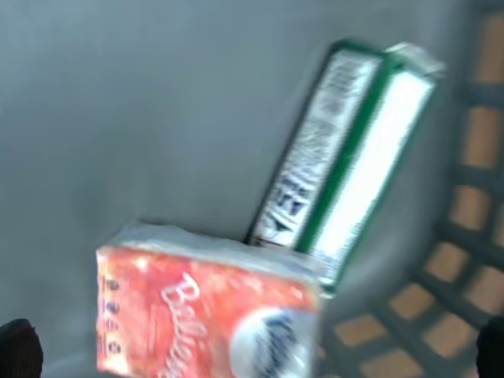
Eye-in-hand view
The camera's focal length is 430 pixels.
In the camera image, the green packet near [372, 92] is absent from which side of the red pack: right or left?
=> left
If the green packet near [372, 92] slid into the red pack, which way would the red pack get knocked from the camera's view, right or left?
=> left
